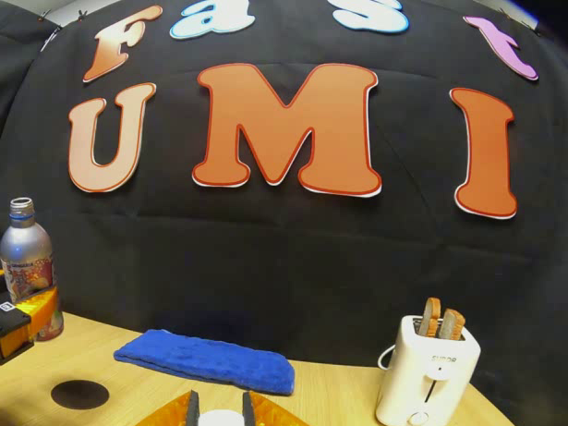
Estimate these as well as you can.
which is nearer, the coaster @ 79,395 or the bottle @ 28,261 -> the bottle
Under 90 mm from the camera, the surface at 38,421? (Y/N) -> N
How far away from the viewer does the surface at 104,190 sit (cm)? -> roughly 64.0 cm
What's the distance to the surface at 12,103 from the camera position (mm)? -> roughly 779 mm
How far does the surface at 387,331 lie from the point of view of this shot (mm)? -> roughly 552 mm
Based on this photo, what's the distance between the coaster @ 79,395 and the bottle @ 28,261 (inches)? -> roughly 11.5 in
